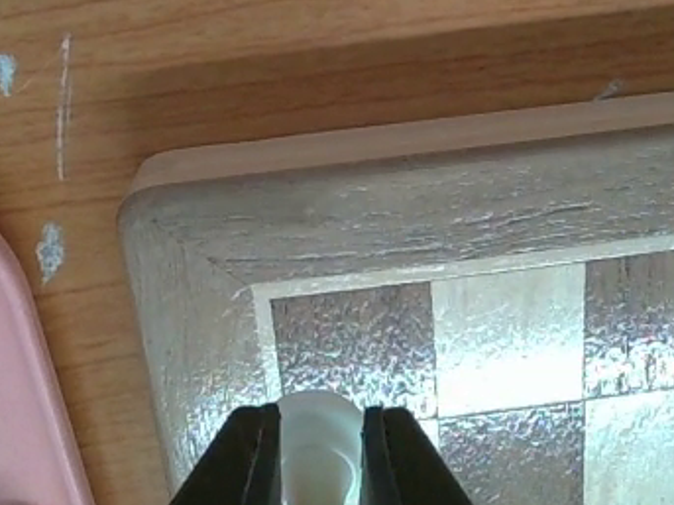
the board seen at (523, 195) observed depth (m): 0.14
depth at the spot at pixel (407, 403) (m): 0.16
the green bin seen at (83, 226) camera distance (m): No green bin visible.
